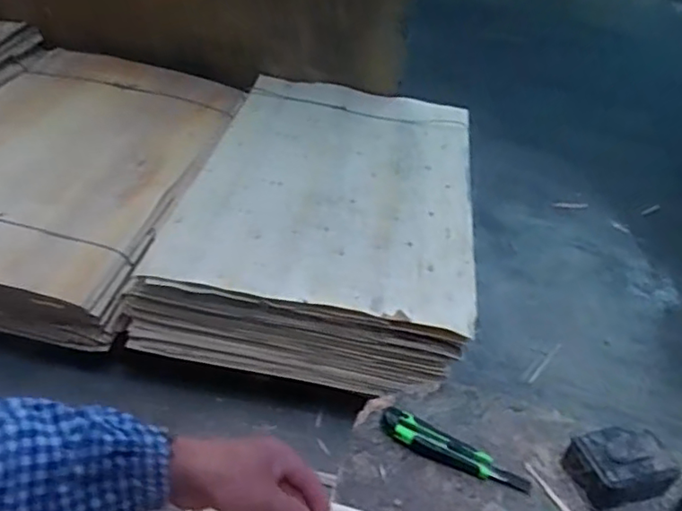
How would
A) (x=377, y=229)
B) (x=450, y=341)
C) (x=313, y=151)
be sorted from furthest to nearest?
(x=313, y=151)
(x=377, y=229)
(x=450, y=341)

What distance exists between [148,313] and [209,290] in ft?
0.652

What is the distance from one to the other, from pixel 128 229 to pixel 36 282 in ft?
0.894

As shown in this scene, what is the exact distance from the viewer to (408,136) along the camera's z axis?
2007mm

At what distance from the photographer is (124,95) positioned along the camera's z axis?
2.001 m

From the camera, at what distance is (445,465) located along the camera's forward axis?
71.3 cm

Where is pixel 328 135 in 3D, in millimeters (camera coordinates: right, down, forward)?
(-41, -407, 1981)

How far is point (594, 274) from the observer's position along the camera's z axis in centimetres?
227.2

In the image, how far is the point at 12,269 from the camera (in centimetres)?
142.3

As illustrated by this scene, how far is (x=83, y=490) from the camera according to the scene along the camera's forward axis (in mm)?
418

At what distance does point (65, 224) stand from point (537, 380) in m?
1.456

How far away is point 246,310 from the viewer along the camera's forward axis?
1.403 meters

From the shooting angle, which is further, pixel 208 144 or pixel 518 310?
pixel 518 310

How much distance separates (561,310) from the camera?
2.072 metres

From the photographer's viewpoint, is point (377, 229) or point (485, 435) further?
point (377, 229)

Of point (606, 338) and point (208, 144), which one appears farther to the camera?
point (606, 338)

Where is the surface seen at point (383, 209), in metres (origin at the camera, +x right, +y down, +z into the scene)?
(0.130, -0.141, 1.777)

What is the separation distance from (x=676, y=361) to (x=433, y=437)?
5.110 feet

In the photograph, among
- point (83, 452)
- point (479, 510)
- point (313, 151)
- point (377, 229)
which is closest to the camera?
point (83, 452)

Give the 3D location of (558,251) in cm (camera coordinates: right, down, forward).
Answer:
(87.2, -1.6, 233.8)

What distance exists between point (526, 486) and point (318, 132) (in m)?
1.472

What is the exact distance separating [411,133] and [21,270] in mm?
1303

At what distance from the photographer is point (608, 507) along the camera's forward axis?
27.62 inches
